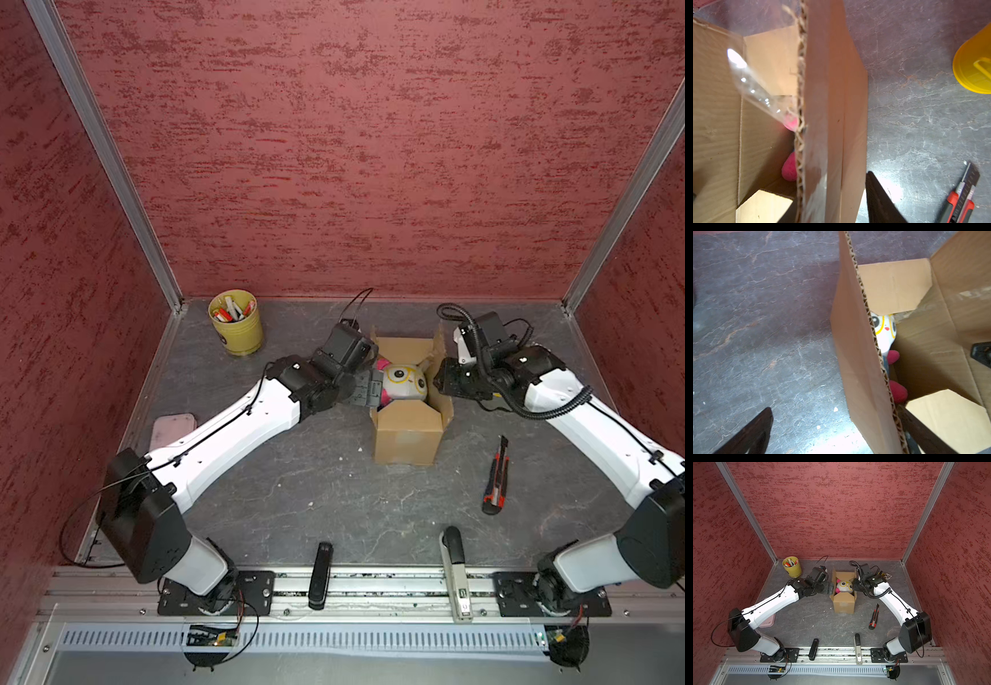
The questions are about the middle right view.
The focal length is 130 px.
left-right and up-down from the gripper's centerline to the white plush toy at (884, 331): right by 9.4 cm, up by 0.1 cm
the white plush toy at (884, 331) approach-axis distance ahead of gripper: 14.7 cm
